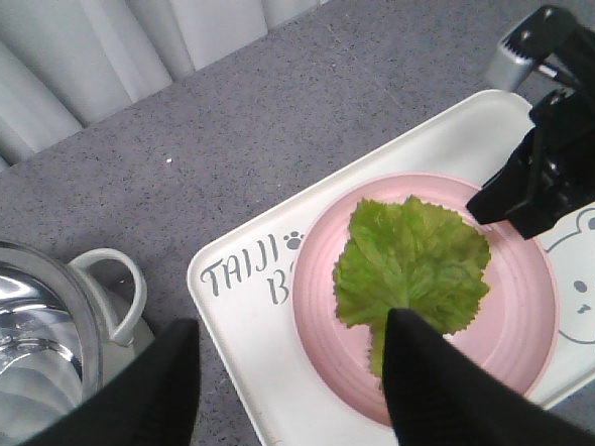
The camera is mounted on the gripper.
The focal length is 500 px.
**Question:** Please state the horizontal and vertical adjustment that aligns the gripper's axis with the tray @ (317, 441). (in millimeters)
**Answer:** Right by 24 mm / down by 231 mm

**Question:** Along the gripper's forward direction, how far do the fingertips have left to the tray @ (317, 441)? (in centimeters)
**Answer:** 19.7 cm

